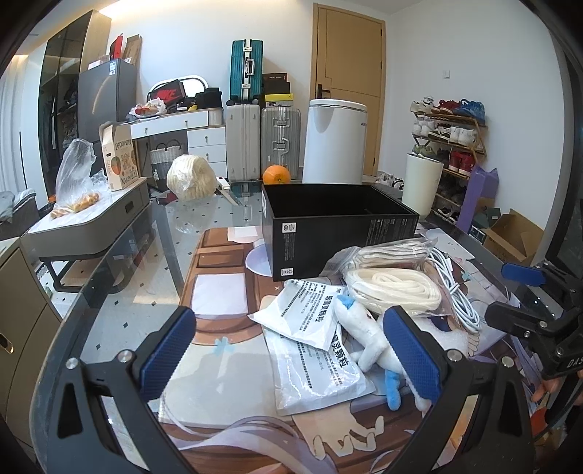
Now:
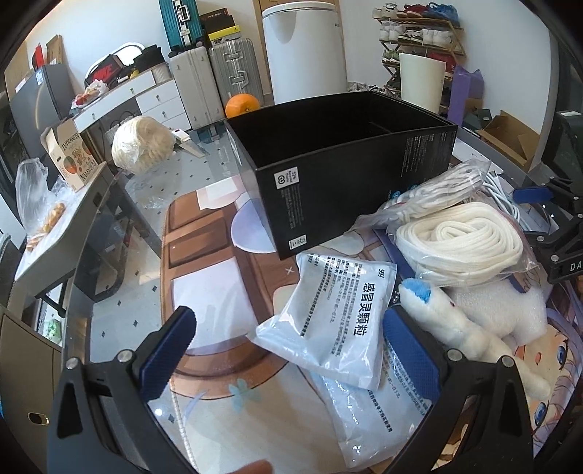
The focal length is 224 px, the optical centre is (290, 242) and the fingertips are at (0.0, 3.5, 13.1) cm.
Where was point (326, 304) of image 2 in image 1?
[299, 304]
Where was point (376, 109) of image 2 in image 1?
[370, 200]
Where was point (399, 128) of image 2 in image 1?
[377, 212]
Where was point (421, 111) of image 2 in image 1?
[398, 204]
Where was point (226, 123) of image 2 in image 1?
[262, 186]
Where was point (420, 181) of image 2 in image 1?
[372, 245]
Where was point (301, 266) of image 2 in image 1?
[285, 284]
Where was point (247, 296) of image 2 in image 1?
[246, 295]
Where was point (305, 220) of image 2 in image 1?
[294, 257]
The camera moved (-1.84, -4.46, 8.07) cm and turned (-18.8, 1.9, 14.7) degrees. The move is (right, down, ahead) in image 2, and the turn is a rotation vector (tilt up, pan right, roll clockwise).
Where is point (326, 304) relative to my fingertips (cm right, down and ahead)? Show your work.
Same point in image 1: (299, 304)
Lens distortion: small
With the camera's turn undone = (299, 304) rotated by (18.8, -1.9, -14.7) degrees = (297, 227)
Shift in y = 227 − 304 = -77 px
Pixels from centre = 227 − 242 = -15 px
Depth = (focal length × move down − pixels from centre × move ahead) / shift = (224 × (-4.46) − (-15) × 8.07) / (-77) = (-999.04 − (-121.05)) / (-77) = -877.99 / (-77) = 11.4 cm
Right of the camera ≈ 1.9 cm
Down from the camera ≈ 3.3 cm
Offset = (right, down, depth) − fingertips = (1.9, 3.3, 11.4) − (0.0, 3.5, 13.1) = (1.9, -0.2, -1.7) cm
Between the fingers? yes
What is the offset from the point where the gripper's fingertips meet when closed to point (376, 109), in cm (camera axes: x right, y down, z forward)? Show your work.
Same point in image 1: (370, 200)
Lens distortion: too large to triangulate
Depth by eye ≈ 21.4 cm
Right of the camera ≈ 10.0 cm
Down from the camera ≈ -15.4 cm
Offset = (right, down, depth) − fingertips = (10.0, -15.4, 21.4) − (0.0, 3.5, 13.1) = (10.0, -18.9, 8.3) cm
Between the fingers? no
